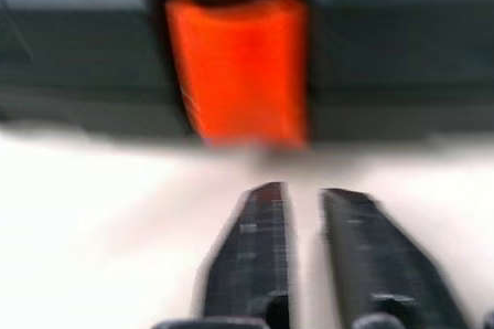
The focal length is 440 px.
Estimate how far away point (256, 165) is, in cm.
12.7
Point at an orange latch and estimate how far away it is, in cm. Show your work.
Location: (237, 67)
Edge pixels: (176, 69), (307, 69)
Size in pixels = 307 - 176 = 131 px
Physical size ≈ 2.8 cm
Distance from the camera = focal length · physical size / size in pixels = 440 · 2.8 / 131 = 9.4 cm
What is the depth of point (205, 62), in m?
0.086
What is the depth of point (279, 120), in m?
0.096
